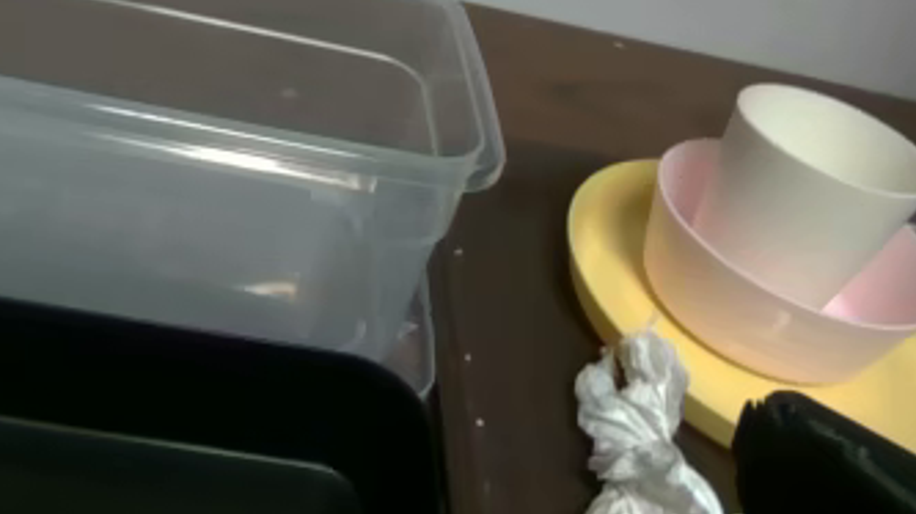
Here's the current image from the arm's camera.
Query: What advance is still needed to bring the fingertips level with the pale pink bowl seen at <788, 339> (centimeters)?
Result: Approximately 19.6 centimeters.
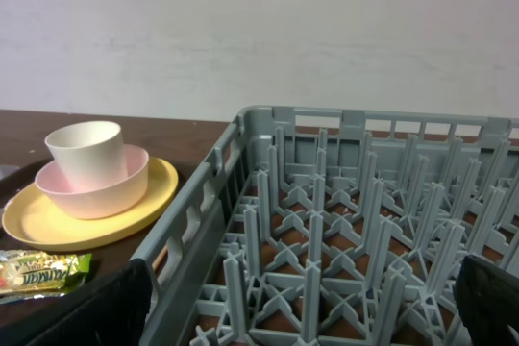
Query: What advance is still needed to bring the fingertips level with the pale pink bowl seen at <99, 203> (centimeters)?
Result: Approximately 22.2 centimeters.
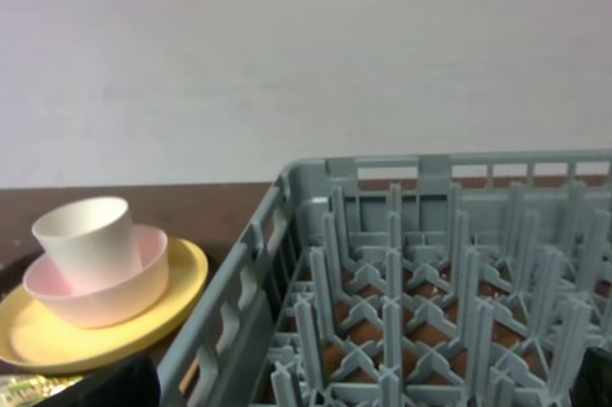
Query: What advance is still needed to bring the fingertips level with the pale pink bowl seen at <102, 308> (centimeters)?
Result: Approximately 22.1 centimeters.
